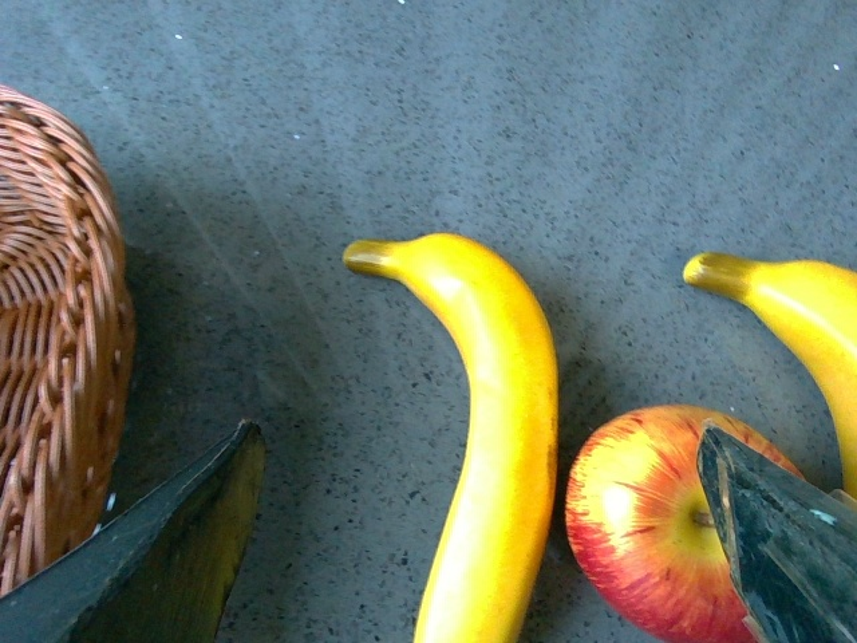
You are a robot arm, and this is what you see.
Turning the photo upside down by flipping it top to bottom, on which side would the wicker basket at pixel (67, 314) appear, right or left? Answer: Left
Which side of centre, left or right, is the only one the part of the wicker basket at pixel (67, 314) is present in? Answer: Left
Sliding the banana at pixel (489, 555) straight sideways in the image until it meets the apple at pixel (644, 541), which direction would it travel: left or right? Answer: Right
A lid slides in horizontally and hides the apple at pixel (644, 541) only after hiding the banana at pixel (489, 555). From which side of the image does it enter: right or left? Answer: Left
